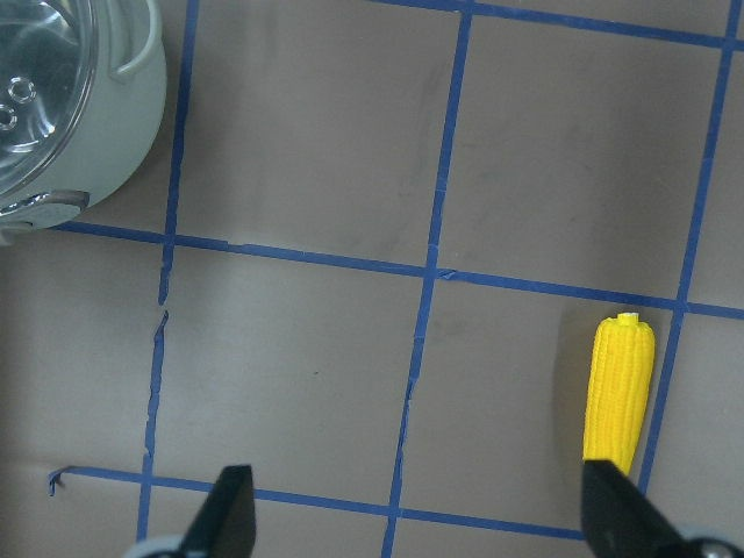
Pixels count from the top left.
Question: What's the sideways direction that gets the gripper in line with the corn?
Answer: right

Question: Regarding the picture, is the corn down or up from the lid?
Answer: down

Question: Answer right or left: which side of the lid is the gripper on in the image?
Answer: right

